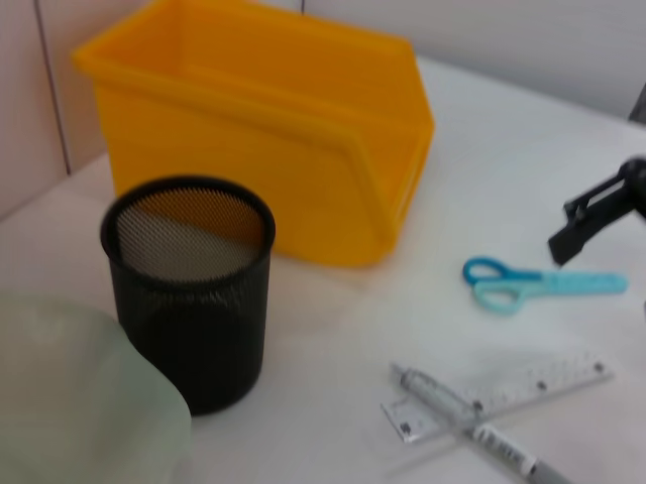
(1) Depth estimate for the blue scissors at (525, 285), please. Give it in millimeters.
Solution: 433 millimetres
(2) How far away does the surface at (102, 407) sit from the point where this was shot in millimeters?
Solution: 301 millimetres
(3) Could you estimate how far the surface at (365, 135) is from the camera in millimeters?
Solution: 482 millimetres
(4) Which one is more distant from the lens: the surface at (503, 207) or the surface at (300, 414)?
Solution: the surface at (503, 207)
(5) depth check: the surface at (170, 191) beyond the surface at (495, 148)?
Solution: no
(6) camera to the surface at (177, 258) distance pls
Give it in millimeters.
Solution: 357 millimetres
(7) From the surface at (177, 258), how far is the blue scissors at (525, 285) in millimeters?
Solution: 241 millimetres
